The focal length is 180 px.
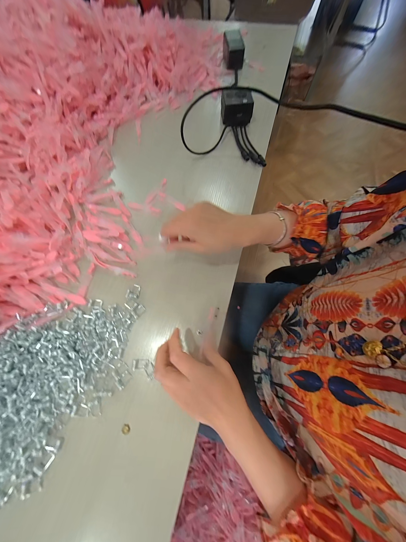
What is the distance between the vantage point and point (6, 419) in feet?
0.792

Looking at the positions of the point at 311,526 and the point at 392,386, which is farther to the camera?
the point at 311,526

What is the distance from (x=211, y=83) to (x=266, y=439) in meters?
0.850

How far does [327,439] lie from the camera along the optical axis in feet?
0.622

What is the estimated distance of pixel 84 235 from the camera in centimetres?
34.8

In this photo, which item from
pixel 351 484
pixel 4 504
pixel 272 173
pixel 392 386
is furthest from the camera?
pixel 272 173

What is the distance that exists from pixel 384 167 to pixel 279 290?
5.548 feet

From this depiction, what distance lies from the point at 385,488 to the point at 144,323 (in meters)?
0.303

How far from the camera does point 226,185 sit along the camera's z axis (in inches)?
18.52

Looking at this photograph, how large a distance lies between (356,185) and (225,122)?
4.945 ft

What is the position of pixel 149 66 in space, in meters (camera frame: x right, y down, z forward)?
(-0.162, -0.619, 0.535)

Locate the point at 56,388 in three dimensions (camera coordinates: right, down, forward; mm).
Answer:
(-214, 171, 258)

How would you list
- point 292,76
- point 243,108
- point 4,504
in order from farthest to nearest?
point 292,76, point 243,108, point 4,504

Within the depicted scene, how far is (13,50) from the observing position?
0.404 metres

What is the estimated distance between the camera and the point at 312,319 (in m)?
0.254

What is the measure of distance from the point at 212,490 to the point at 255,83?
1447 millimetres

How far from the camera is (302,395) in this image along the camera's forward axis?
0.228 metres

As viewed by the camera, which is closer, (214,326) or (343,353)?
(343,353)

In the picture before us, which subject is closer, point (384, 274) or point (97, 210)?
point (384, 274)

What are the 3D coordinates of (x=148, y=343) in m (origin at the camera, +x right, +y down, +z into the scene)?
(-0.089, 0.117, 0.286)

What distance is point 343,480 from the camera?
189mm

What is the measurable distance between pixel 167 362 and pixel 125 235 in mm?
252

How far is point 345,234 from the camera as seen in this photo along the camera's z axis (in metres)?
0.266
